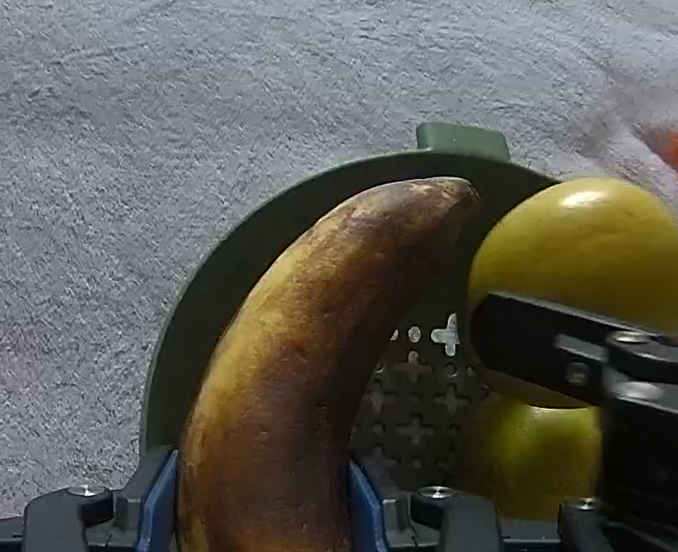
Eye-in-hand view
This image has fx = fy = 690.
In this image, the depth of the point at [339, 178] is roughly 214 mm.
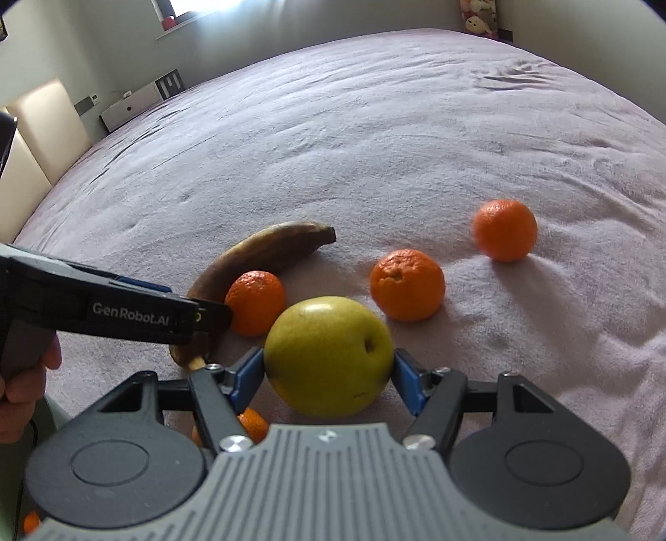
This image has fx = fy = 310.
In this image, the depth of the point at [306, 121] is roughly 443 mm.
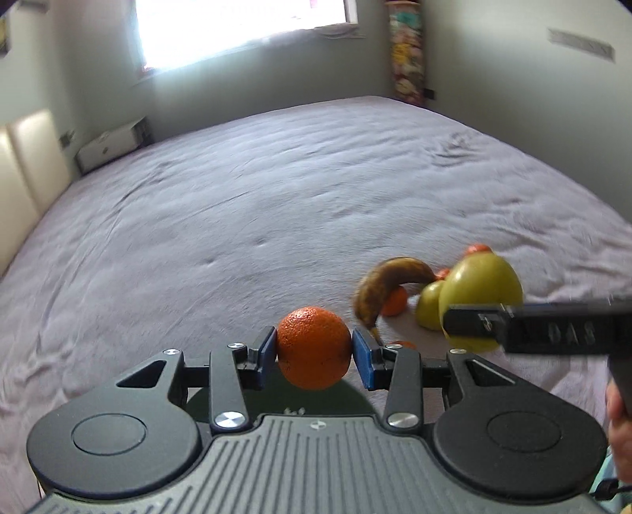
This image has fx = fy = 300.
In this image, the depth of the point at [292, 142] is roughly 963 mm.
